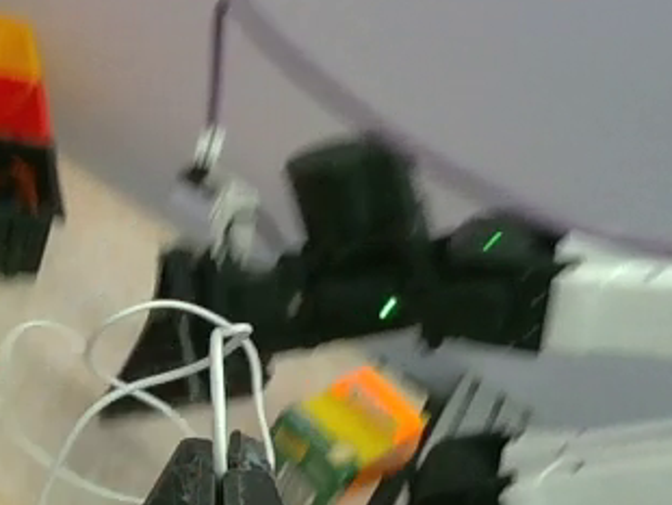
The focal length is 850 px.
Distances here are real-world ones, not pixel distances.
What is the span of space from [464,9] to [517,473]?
1.354 feet

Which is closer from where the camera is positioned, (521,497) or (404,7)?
(521,497)

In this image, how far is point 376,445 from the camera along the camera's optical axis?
65.7cm

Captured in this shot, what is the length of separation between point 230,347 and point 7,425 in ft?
0.71

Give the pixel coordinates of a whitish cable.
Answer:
(163, 332)

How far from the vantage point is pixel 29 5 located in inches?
37.05

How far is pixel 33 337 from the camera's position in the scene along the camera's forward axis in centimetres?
68.2

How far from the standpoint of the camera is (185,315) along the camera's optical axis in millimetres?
505

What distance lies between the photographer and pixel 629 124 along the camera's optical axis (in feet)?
2.48

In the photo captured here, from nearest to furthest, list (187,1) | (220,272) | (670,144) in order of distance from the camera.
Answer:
(220,272) < (670,144) < (187,1)

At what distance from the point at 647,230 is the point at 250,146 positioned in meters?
0.39

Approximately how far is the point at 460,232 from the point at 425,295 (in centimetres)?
4.7

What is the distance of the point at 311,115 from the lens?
2.821 ft

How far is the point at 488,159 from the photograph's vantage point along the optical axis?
0.81 metres

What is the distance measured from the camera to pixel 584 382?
877mm

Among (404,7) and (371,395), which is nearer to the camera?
(371,395)

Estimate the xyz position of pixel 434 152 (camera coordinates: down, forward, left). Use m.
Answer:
(-0.091, 0.827, -0.089)

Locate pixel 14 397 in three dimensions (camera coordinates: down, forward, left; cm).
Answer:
(11.1, 62.2, 24.8)
